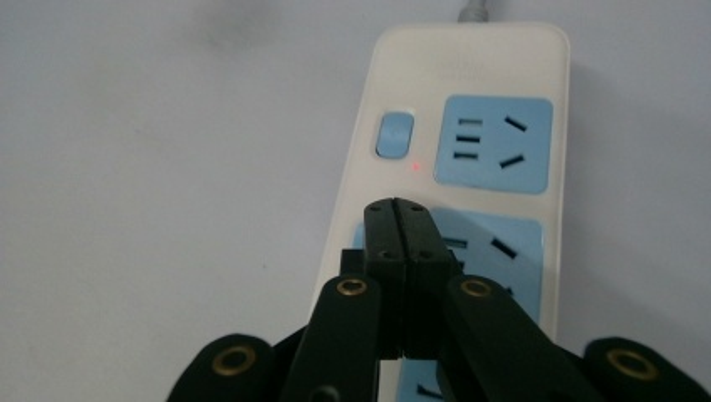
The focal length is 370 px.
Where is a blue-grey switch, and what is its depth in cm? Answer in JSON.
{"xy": [396, 134], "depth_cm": 12.7}
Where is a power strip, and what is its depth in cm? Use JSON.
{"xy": [468, 101], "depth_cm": 12.4}
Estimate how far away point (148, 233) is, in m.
0.174
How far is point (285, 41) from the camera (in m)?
0.193
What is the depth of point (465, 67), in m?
0.129
